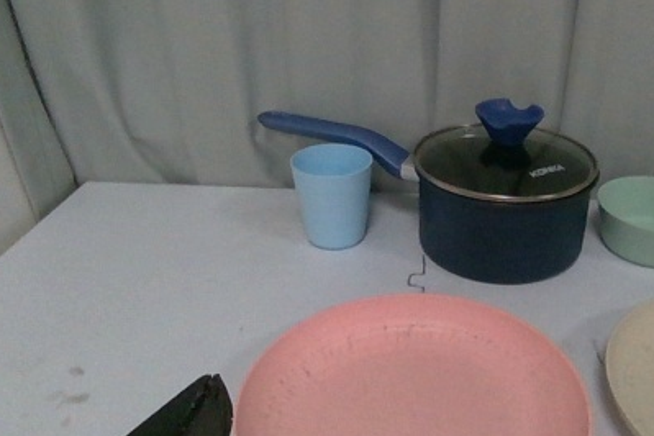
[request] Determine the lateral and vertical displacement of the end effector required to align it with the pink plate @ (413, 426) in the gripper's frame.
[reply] left by 1.4 centimeters; down by 25.4 centimeters
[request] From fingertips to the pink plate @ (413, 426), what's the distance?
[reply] 34.9 centimeters
